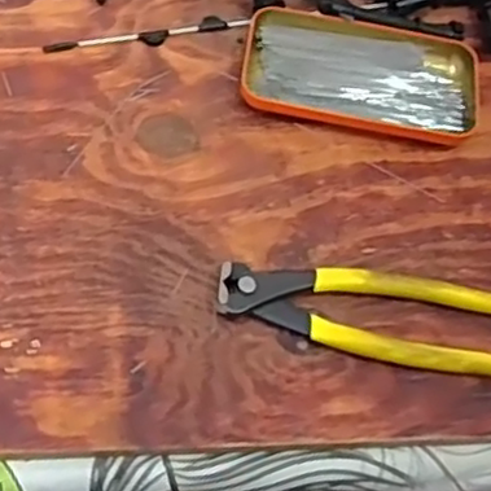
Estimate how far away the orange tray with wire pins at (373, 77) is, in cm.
50.7
